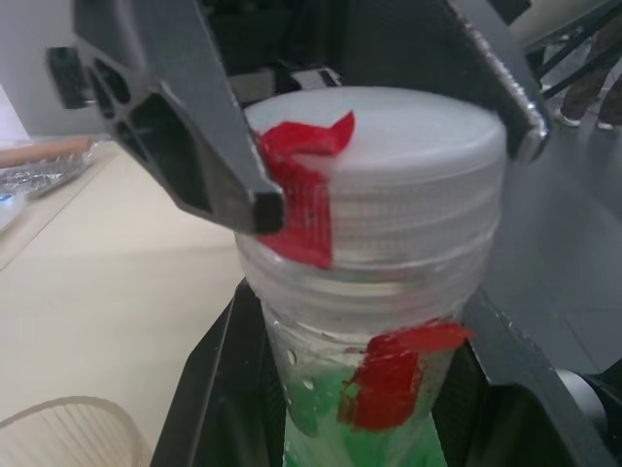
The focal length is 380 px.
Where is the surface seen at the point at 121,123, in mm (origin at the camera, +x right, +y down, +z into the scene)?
(-33, -19, 66)

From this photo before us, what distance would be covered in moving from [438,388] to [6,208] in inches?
18.65

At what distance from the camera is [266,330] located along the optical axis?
60mm

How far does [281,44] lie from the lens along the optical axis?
9.2 centimetres

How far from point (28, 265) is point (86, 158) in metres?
0.211

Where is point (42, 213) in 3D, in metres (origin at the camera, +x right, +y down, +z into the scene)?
(-0.308, -0.021, 0.431)

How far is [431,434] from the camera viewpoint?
0.212 ft

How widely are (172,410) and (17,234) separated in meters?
0.449

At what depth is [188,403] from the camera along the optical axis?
5.6 centimetres

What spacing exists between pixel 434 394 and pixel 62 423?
14.5 cm

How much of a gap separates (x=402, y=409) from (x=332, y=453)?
1.5 centimetres

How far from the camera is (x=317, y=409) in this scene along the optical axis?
62 millimetres

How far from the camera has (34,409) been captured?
0.137 m

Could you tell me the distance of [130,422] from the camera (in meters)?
0.128

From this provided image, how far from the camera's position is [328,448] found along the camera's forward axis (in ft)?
0.213

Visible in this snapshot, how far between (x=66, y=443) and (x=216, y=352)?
0.424ft

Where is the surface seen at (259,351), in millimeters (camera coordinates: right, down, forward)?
(-8, 18, 58)

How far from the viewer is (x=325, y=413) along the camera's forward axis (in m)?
0.062
